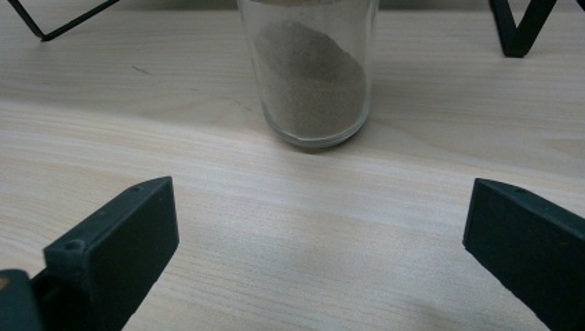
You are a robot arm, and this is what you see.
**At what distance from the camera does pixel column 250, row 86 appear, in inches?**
9.8 in.

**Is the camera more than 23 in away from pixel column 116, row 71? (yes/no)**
No.

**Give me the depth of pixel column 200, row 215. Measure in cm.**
17.0 cm.

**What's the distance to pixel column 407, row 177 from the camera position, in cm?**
17.2 cm.

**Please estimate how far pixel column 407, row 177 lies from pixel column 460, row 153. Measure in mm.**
37 mm.

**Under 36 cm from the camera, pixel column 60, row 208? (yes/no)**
Yes.

